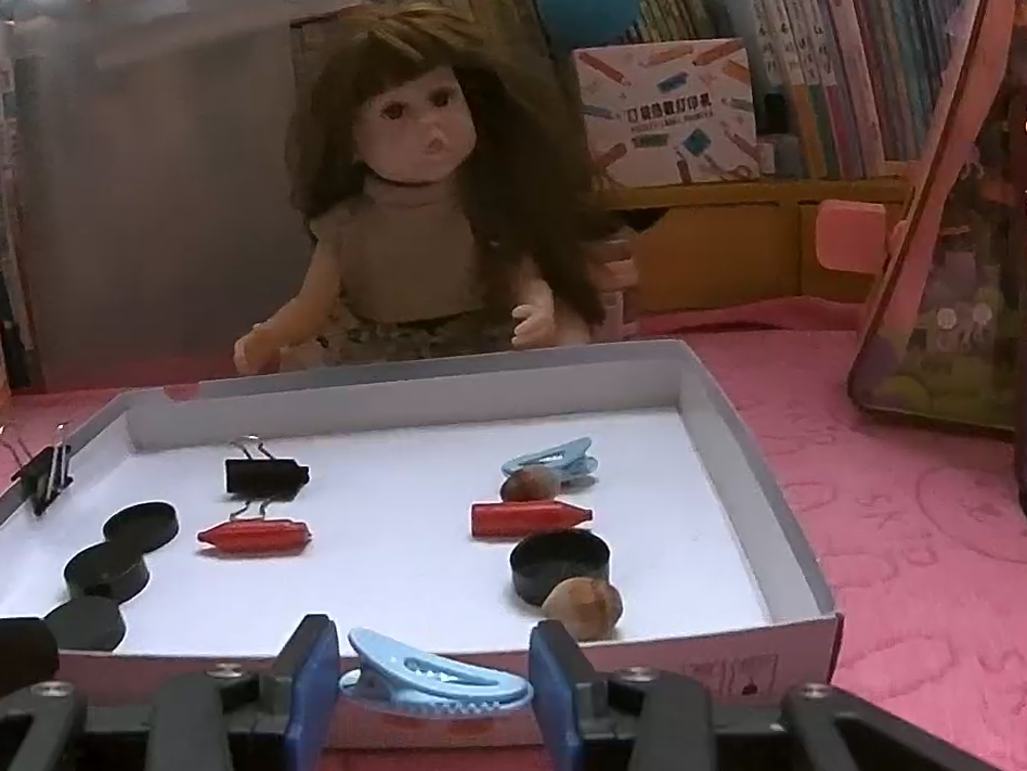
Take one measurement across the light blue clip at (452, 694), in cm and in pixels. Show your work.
Actual size ≈ 2.4 cm
Edges: (361, 666), (510, 712)
Size in the image = √((510 - 361)² + (712 - 666)²) = 156 px
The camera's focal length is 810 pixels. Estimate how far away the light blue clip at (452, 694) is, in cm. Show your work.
Distance from the camera = focal length × actual size / size in the image = 810 × 2.4 / 156 = 12.5 cm
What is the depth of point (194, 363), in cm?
54.3
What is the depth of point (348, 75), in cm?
39.9
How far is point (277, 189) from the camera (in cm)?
52.3
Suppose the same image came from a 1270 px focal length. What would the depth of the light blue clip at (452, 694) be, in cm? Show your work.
Distance from the camera = focal length × actual size / size in the image = 1270 × 2.4 / 156 = 19.5 cm
